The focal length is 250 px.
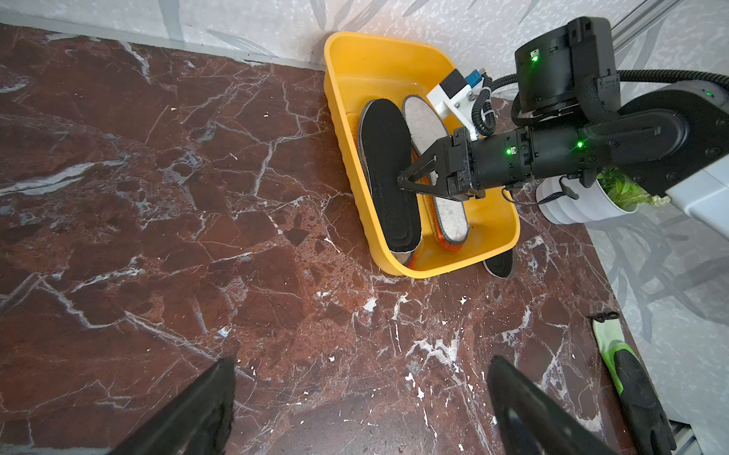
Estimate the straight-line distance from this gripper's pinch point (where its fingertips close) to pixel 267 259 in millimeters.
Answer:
245

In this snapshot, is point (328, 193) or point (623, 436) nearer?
point (328, 193)

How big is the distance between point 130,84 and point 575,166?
51.0cm

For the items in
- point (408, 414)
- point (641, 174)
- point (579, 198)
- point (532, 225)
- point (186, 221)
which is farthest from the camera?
point (532, 225)

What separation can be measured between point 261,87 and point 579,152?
1.329 ft

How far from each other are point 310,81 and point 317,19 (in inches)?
3.25

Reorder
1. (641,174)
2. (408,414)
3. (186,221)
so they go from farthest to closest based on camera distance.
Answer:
(408,414) → (186,221) → (641,174)

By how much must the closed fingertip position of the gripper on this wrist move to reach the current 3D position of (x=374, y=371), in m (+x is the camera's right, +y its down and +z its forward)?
(0.015, 0.119, 0.223)

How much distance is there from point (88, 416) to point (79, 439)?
16 millimetres

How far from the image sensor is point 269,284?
0.996 ft

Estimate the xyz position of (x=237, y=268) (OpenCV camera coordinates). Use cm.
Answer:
(-14.5, 4.6, 29.6)

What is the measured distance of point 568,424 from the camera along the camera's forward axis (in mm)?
63

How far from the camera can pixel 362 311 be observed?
13.22 inches

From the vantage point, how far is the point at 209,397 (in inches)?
3.16

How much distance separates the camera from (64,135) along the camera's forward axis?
0.902ft

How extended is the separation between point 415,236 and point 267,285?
0.652 feet

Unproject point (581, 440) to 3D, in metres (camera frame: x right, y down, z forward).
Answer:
(0.050, 0.046, 0.059)

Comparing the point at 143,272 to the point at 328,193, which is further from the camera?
the point at 328,193

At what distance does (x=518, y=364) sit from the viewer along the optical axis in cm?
40.1

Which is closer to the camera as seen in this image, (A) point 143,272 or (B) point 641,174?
(B) point 641,174

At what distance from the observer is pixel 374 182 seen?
0.36 m

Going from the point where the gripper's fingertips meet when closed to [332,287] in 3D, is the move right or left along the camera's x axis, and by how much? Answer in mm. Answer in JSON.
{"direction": "left", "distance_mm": 40}

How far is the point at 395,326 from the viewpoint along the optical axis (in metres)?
0.35

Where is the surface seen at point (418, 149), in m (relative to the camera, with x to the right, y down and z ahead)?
(0.091, -0.117, 0.418)

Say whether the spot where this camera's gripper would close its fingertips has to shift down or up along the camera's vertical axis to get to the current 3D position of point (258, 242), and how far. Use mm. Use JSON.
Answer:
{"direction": "up", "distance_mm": 31}

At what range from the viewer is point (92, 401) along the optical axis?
0.22 metres

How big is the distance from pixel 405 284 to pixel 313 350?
15.1 cm
